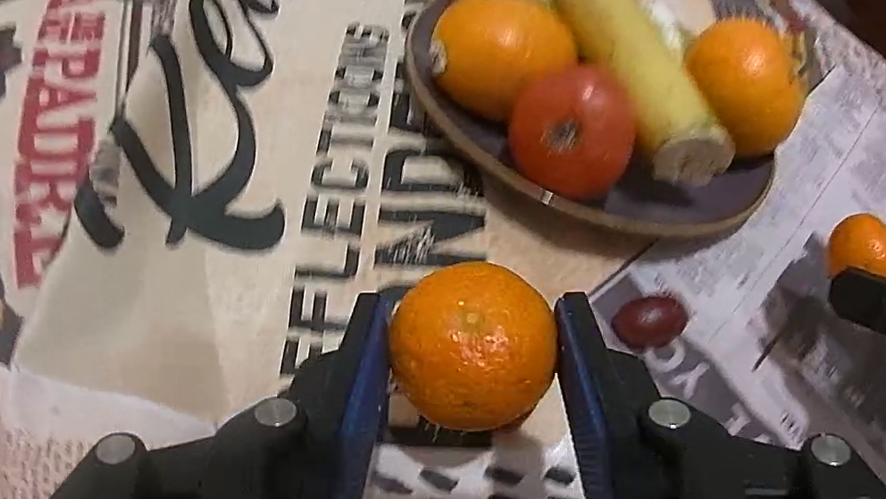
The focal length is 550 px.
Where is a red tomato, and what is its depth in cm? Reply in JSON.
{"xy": [571, 123], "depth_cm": 18.5}
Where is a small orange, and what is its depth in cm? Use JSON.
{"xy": [472, 334], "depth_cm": 10.4}
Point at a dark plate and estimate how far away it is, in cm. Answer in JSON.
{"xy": [640, 204], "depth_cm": 22.2}
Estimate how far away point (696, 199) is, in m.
0.232
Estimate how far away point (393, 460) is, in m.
0.153
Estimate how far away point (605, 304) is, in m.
0.203
